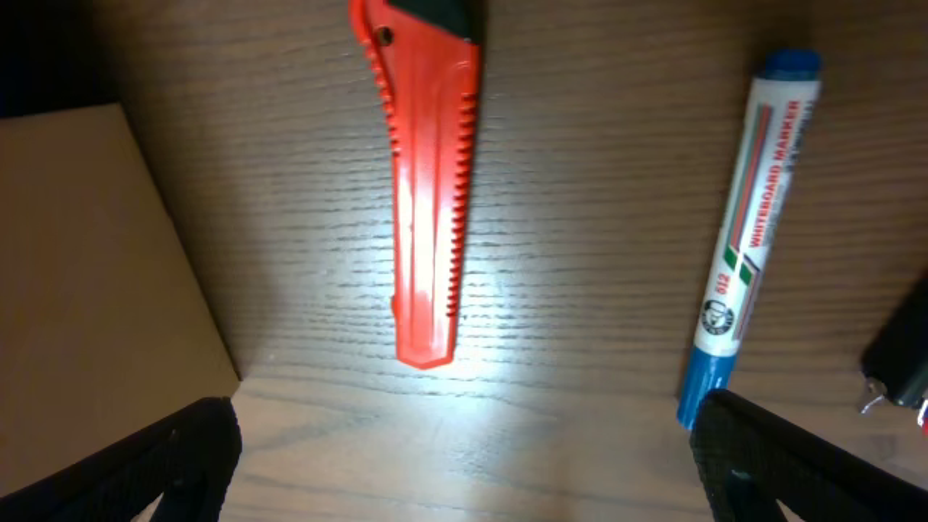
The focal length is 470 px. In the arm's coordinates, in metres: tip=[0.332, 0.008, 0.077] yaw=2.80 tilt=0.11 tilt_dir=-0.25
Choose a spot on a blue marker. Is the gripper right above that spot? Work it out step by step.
Blue marker: at (785, 87)
Going straight down, the gripper lands at: (486, 249)
Offset right in the picture ~ 0.081 m
Offset up in the picture ~ 0.061 m
Picture right, in the arm's axes = (cos(yaw), sin(yaw)) = (cos(2.80), sin(2.80)) = (-0.942, 0.335)
Picture up, in the arm's axes = (-sin(yaw), cos(yaw)) = (-0.335, -0.942)
Move = offset right * picture right + offset up * picture up = 0.081 * (-0.942, 0.335) + 0.061 * (-0.335, -0.942) = (-0.097, -0.030) m
Goal = tip + move = (0.332, 0.008) + (-0.097, -0.030) = (0.235, -0.022) m
Distance to move = sqrt((-0.097)**2 + (-0.030)**2) = 0.102 m
Lined up (within 0.02 m)? 0.102 >= 0.02, so no
